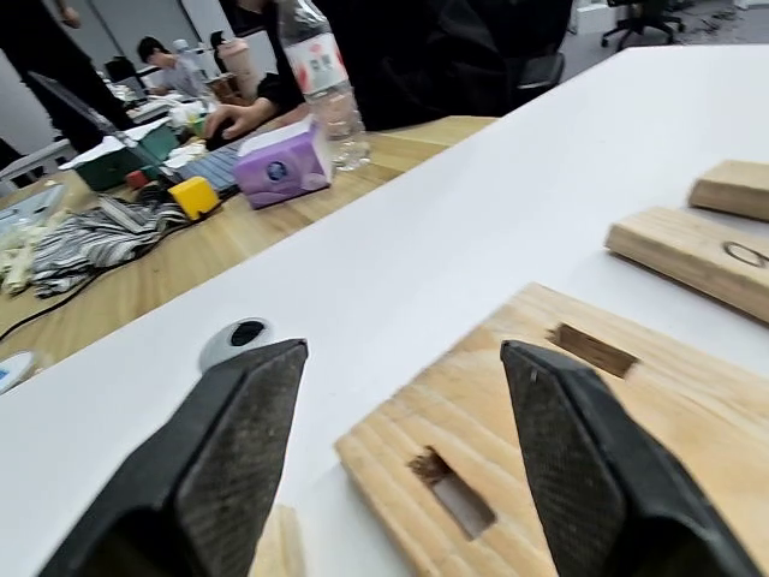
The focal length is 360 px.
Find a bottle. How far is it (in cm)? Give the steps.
Location: (308, 41)
Edges: (301, 90), (346, 73)
Apparent span = sqrt((346 - 301)**2 + (90 - 73)**2) = 48 px
Actual span ~ 6.3 cm
Distance from the camera = focal length * actual span / apparent span = 360 * 6.3 / 48 = 47.2 cm
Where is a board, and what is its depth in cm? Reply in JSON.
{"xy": [722, 261], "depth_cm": 18.4}
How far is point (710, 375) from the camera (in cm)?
13.8
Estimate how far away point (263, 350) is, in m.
0.085
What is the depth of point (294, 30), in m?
0.444
